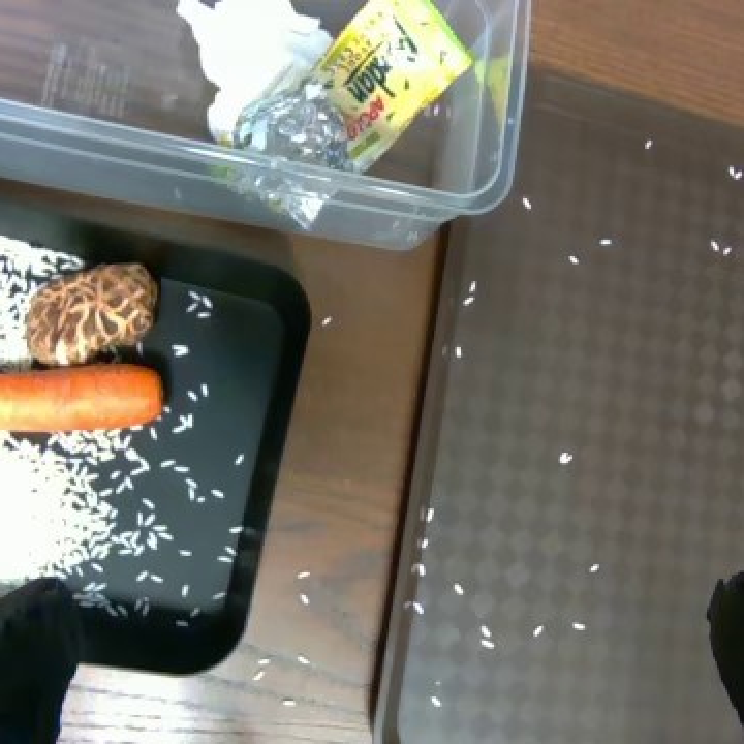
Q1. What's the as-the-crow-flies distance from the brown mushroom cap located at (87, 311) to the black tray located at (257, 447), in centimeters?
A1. About 10.1 cm, straight-line.

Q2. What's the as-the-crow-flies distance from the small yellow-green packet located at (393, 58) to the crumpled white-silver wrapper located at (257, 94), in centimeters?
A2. About 7.0 cm, straight-line.

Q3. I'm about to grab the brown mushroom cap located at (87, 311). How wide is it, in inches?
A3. 1.5 in or so.

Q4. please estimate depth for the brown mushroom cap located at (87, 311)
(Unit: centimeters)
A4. The camera is 30.4 cm from the brown mushroom cap located at (87, 311).

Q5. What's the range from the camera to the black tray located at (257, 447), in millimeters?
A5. Roughly 337 mm from the viewpoint.

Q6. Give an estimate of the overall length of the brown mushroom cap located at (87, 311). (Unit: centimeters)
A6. Estimated 6.0 cm.

